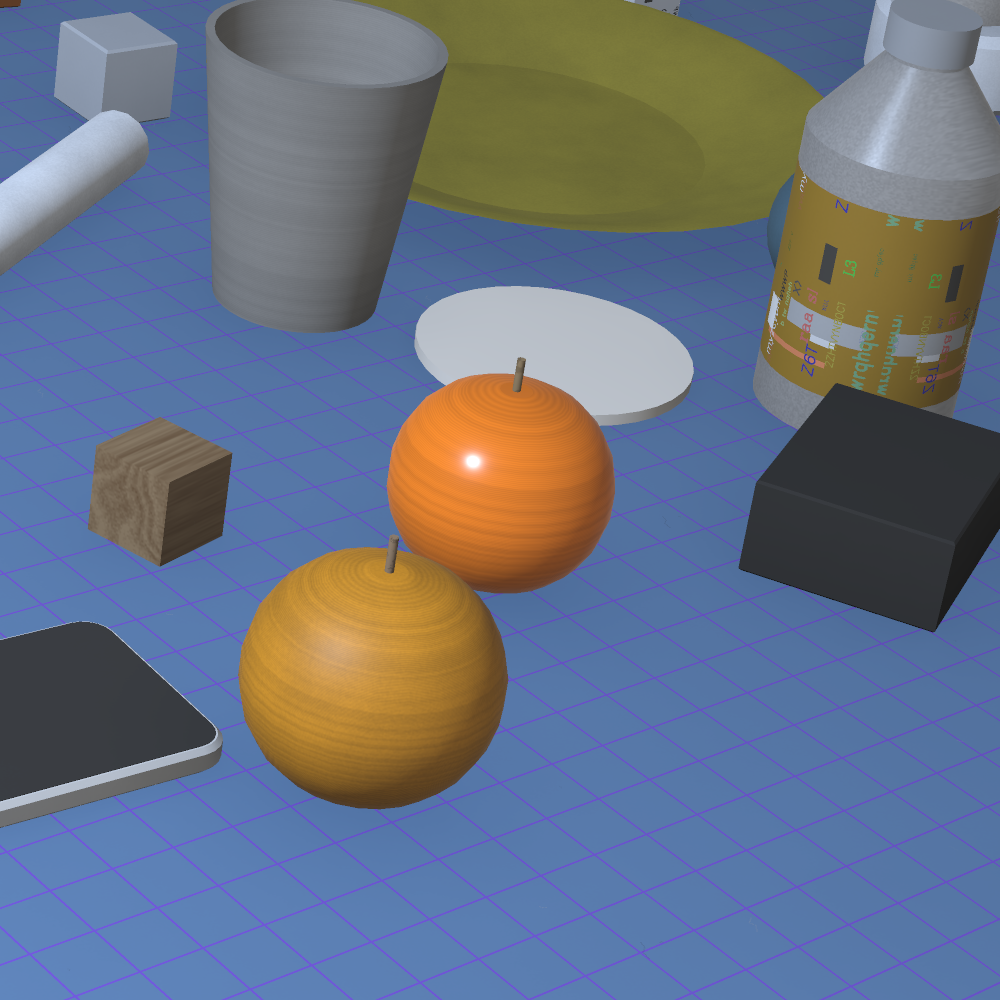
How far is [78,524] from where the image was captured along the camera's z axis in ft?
3.350

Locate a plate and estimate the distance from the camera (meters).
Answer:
(603, 117), 1.351 meters

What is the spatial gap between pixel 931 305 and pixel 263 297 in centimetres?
22.1

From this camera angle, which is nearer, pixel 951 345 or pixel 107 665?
pixel 107 665

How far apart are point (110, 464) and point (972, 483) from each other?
0.265 metres

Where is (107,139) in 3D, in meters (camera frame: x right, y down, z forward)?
(-0.138, -0.127, 1.212)

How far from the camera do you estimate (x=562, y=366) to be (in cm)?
115.2

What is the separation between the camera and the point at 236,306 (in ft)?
3.798

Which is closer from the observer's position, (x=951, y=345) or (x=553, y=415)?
(x=553, y=415)

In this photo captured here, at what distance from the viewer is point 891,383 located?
113.0cm

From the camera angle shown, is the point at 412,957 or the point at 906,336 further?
the point at 906,336

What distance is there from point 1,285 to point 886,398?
11.71 inches

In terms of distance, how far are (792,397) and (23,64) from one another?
35.9 cm

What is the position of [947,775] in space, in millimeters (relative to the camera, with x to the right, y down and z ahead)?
(126, 77, 969)

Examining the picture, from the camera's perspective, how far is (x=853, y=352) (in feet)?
3.692

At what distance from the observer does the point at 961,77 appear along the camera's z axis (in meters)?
1.105

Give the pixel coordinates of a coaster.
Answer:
(559, 348)

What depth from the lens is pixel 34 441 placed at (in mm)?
1062

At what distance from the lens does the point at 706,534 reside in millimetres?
1073
